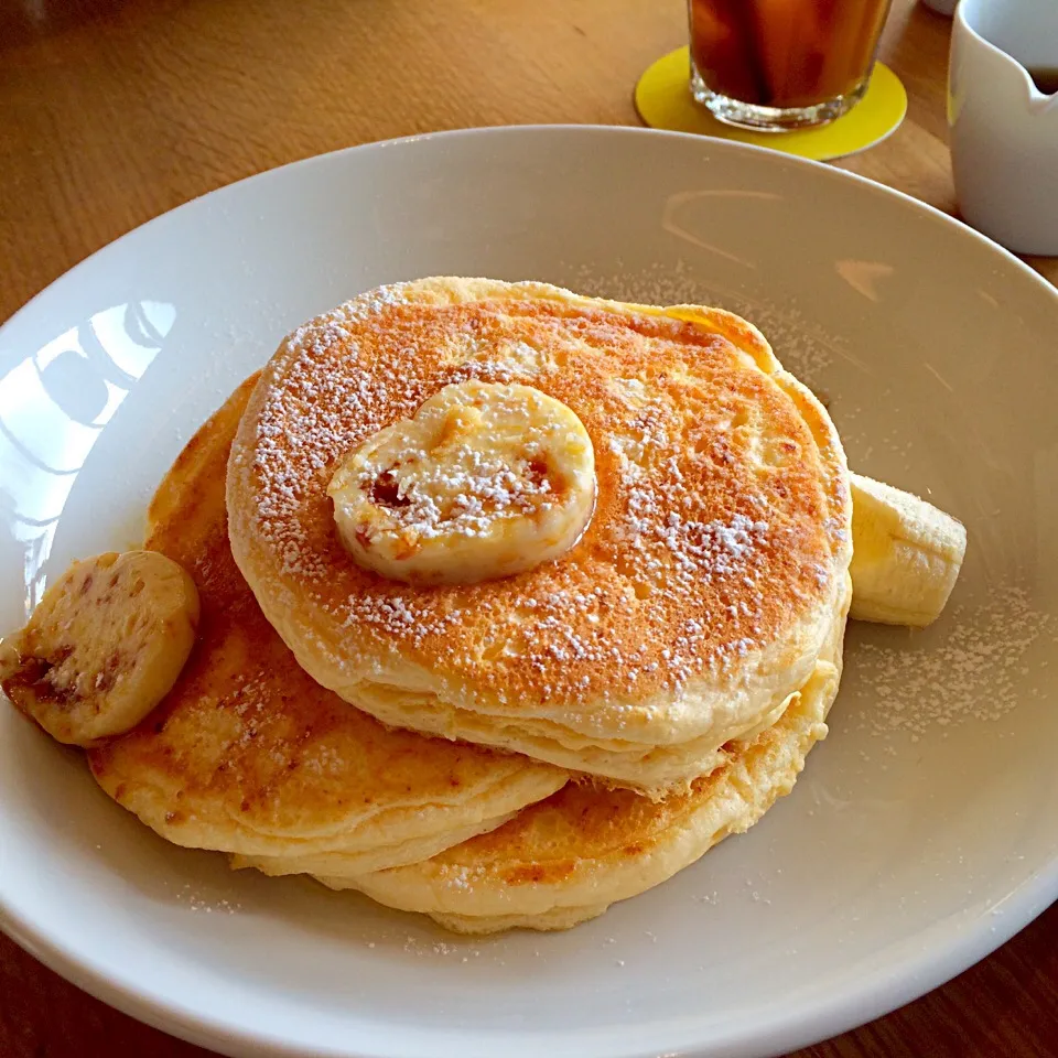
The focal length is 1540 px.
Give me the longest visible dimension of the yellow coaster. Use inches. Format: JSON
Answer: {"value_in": 3.4}
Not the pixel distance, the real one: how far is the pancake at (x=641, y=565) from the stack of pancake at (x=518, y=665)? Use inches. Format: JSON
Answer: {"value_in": 1.3}
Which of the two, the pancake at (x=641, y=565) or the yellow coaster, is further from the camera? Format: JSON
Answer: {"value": "yellow coaster"}
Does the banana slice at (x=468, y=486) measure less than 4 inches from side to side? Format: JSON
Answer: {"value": true}
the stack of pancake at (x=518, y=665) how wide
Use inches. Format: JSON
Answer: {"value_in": 6.3}
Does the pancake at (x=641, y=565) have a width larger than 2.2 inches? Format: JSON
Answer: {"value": true}
